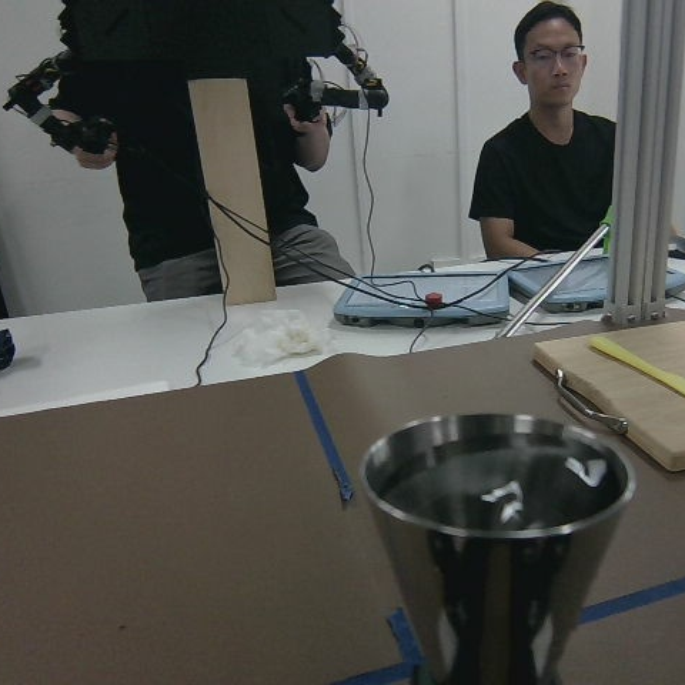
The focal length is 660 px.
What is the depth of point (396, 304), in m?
1.10
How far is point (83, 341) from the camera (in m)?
1.08
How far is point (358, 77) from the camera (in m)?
1.22
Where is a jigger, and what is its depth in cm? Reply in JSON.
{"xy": [498, 507], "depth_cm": 19.9}
